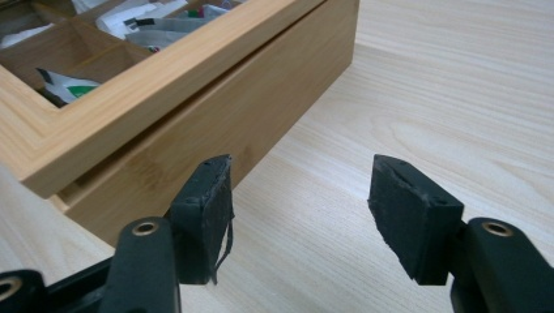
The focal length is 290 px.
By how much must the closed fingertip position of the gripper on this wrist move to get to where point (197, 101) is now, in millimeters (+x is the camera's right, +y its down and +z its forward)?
(-44, -32, 17)

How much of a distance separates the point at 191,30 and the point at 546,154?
23.1 cm

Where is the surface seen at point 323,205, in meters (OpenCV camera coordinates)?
(0.029, 0.030, 0.173)

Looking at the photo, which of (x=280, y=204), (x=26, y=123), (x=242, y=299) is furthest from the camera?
(x=280, y=204)

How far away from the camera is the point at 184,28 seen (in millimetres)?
164

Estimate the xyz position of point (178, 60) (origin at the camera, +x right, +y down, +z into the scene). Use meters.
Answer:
(-0.042, -0.041, 0.121)

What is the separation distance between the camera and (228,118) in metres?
0.150

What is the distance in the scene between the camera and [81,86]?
0.148 meters

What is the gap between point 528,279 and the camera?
50mm

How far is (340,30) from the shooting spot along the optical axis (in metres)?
0.213

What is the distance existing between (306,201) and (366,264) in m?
0.049

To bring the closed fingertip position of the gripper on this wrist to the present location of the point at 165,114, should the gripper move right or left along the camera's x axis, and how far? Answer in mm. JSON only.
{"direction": "left", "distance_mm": 54}

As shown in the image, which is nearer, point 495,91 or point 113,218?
point 113,218

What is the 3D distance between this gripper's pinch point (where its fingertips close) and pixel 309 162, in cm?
8.3

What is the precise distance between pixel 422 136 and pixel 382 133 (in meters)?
0.028

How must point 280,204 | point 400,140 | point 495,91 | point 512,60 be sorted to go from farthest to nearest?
point 512,60 → point 495,91 → point 400,140 → point 280,204

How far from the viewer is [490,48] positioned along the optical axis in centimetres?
25.6

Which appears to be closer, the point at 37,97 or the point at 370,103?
the point at 37,97

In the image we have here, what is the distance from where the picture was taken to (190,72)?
117 millimetres

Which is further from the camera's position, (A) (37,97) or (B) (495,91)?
(B) (495,91)

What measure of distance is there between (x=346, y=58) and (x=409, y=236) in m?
0.203

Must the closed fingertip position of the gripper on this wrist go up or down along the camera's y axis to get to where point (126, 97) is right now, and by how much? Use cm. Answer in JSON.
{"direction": "up", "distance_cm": 2.9}

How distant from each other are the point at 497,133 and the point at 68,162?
0.794 feet

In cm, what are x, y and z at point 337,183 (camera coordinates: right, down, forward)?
(3.9, 1.7, 18.2)

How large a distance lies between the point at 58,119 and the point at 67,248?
11.0cm

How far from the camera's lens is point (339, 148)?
200mm

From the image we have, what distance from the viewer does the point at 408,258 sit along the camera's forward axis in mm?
76
